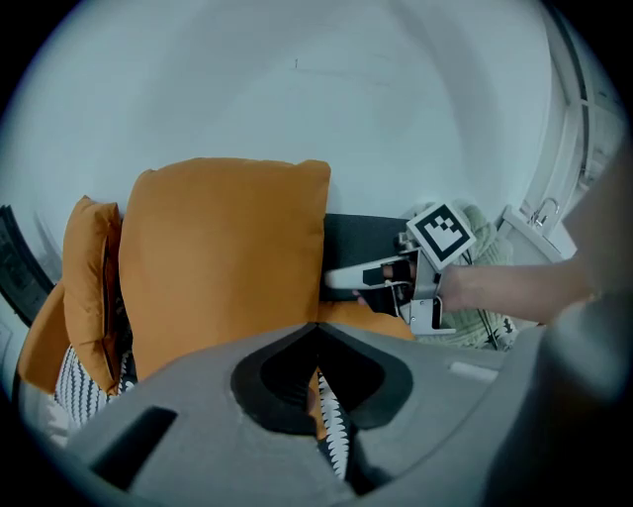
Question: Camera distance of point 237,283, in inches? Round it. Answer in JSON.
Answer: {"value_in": 6}

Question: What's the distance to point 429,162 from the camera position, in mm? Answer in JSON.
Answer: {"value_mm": 276}

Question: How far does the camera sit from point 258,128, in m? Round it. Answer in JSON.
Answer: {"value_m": 0.21}

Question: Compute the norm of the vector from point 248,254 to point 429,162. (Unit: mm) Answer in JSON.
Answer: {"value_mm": 427}

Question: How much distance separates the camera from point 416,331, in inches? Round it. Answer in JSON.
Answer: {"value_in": 6}

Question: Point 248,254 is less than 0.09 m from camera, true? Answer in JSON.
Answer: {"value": false}

